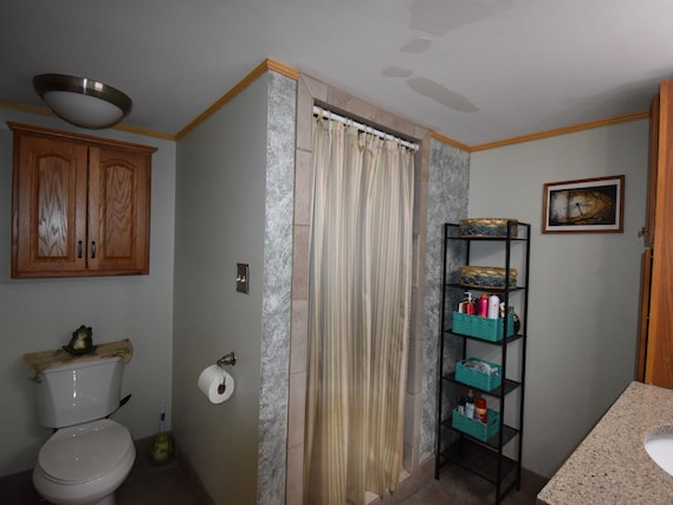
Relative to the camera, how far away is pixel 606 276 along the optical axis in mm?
1915

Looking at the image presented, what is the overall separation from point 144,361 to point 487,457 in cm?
267

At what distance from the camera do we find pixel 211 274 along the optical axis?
1.90m

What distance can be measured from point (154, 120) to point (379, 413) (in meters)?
2.33

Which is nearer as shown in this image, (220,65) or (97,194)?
(220,65)

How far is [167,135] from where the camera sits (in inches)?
94.2

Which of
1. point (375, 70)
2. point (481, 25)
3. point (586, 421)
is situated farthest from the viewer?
point (586, 421)

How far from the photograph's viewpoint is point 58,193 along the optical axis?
6.25 ft

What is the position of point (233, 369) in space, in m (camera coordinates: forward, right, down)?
(1.63, -0.52, 0.59)

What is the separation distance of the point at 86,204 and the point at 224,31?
4.77 feet

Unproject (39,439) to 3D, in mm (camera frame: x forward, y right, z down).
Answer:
(2041, -1876, 1181)

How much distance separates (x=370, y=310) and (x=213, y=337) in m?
0.92

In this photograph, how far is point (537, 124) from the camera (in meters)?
2.01

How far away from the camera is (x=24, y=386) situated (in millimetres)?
1994

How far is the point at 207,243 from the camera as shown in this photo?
6.40 feet

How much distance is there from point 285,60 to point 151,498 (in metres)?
2.63

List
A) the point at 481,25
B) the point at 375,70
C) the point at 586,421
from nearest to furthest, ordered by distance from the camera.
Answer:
the point at 481,25, the point at 375,70, the point at 586,421

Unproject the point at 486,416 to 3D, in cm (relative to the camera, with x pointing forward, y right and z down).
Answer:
(213, 100, 110)

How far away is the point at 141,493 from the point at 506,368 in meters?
2.60

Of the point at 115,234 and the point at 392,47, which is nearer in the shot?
the point at 392,47

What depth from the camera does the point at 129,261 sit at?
218 cm

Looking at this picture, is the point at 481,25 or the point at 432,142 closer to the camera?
the point at 481,25

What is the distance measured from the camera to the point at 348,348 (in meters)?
1.74
